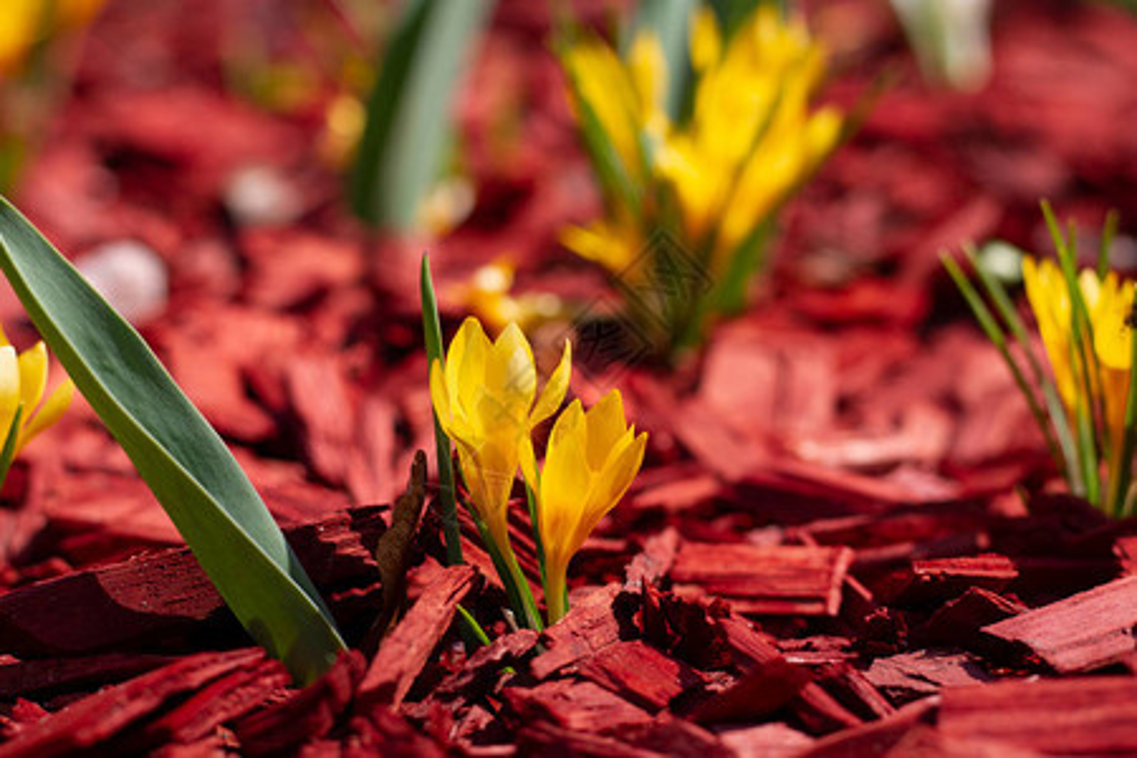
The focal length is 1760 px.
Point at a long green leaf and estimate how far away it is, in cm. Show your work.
Position in the image: (438, 428)
Edge pixels: (423, 253), (456, 564)
Apparent size = sqrt((456 - 423)^2 + (564 - 253)^2) = 313 px
True size: about 6.8 cm
Distance = focal length * true size / apparent size = 1760 * 6.8 / 313 = 38.2 cm
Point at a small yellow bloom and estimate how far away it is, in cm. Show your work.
Position in the image: (493, 413)
Edge pixels: (481, 324), (496, 544)
Apparent size = sqrt((496 - 481)^2 + (544 - 324)^2) = 221 px
True size: about 4.7 cm
Distance = focal length * true size / apparent size = 1760 * 4.7 / 221 = 37.4 cm
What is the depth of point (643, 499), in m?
0.51
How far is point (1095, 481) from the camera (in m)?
0.46
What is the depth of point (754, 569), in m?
0.46
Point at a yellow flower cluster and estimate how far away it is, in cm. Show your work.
Position in the image: (504, 443)
Edge pixels: (461, 327), (587, 534)
Apparent size = sqrt((587 - 461)^2 + (534 - 327)^2) = 242 px
True size: about 5.2 cm
Distance = focal length * true size / apparent size = 1760 * 5.2 / 242 = 37.8 cm
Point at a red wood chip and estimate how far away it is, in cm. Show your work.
Position in the image: (766, 577)
Edge pixels: (673, 567), (840, 584)
Apparent size = sqrt((840 - 673)^2 + (584 - 567)^2) = 168 px
True size: about 4.4 cm
Distance = focal length * true size / apparent size = 1760 * 4.4 / 168 = 46.1 cm
